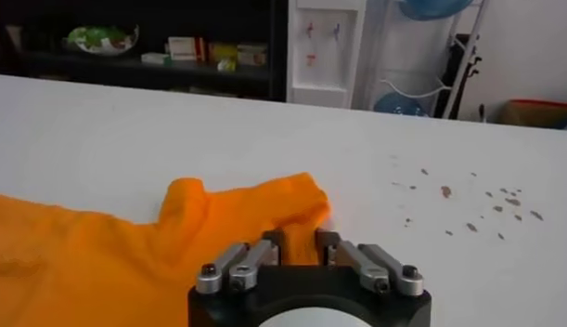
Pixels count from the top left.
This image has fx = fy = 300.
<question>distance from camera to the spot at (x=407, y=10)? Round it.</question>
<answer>It's about 123 cm away.</answer>
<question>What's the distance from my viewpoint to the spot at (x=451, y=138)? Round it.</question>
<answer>33 cm, roughly.</answer>
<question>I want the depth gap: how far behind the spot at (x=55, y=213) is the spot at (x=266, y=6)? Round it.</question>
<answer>The spot at (x=266, y=6) is 129 cm farther back.</answer>
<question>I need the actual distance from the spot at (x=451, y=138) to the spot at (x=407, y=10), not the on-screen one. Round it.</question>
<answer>roughly 113 cm</answer>
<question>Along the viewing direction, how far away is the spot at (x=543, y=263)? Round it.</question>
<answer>Looks like 21 cm.</answer>
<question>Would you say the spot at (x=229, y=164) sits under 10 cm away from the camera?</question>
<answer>no</answer>
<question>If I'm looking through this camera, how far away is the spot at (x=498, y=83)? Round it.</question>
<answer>159 cm.</answer>
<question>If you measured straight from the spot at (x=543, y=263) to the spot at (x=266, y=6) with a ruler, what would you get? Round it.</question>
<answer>Straight line: 159 cm.</answer>
